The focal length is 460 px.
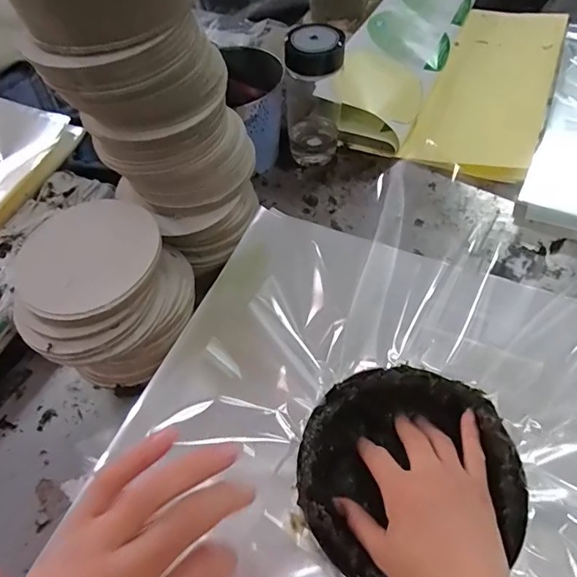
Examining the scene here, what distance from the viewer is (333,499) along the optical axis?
0.377 m

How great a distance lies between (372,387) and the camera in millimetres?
408

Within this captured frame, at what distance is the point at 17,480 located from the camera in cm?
47.0

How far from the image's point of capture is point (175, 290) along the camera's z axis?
1.631 ft

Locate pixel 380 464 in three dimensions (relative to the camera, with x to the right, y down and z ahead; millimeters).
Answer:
(71, 136, 363)

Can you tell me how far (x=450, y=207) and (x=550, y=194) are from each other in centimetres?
12.6

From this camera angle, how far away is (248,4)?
1588 mm

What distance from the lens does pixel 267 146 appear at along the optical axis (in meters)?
0.679

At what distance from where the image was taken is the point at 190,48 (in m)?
0.398

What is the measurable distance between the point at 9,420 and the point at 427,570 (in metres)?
0.445

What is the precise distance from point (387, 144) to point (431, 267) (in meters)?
0.358

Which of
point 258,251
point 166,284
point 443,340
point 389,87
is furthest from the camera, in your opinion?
point 389,87

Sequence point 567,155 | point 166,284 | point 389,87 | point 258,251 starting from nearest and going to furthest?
point 166,284 → point 258,251 → point 567,155 → point 389,87

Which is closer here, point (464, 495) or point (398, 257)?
point (464, 495)

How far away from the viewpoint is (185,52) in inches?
15.57

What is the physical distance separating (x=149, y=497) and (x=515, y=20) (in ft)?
3.458

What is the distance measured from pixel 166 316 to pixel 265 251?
0.500 feet

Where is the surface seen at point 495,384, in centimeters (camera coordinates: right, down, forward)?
(17.4, 8.0, 39.3)

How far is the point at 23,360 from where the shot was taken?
538mm

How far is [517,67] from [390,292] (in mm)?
640

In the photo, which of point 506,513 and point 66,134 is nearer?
point 506,513

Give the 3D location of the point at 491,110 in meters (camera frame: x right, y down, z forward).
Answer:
(0.335, -0.295, 0.753)

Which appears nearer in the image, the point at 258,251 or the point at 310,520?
the point at 310,520
